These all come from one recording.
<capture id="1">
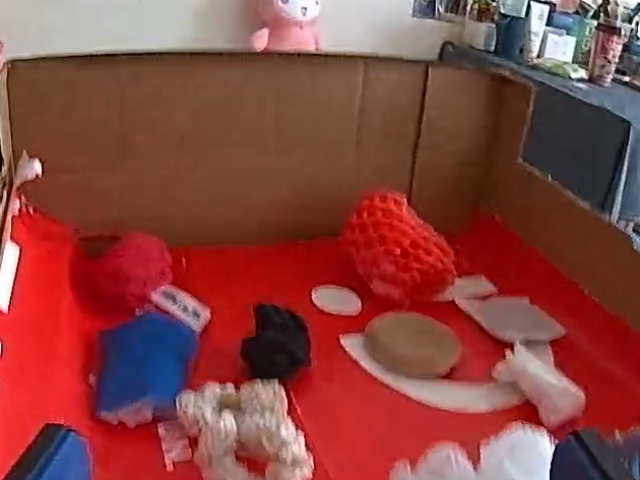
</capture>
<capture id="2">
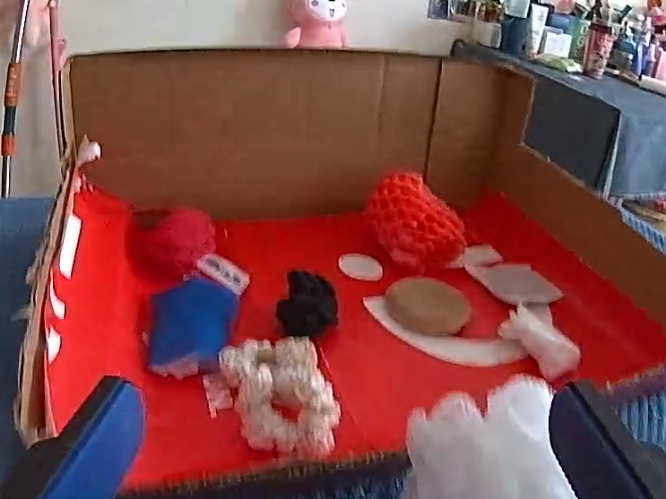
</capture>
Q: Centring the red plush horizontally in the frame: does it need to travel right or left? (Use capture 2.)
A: right
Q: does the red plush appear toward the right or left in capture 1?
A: left
